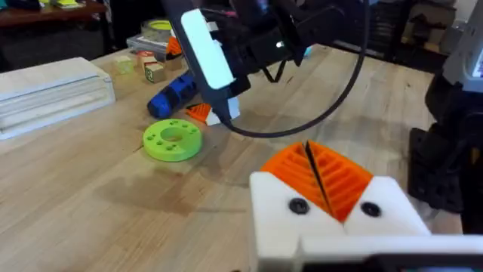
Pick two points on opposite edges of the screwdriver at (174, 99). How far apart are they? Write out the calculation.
True span: about 4.4 cm
Edge pixels: (165, 87), (181, 107)
Span in the image = sqrt((181 - 165)^2 + (107 - 87)^2) = 26 px
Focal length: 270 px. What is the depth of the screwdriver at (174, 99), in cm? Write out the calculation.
Distance = focal length * true span / span in the image = 270 * 4.4 / 26 = 45.7 cm
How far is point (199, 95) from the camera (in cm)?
56.8
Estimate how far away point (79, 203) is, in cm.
33.2
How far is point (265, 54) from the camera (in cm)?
31.5
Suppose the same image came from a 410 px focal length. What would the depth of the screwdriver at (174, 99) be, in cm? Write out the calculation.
Distance = focal length * true span / span in the image = 410 * 4.4 / 26 = 69.4 cm
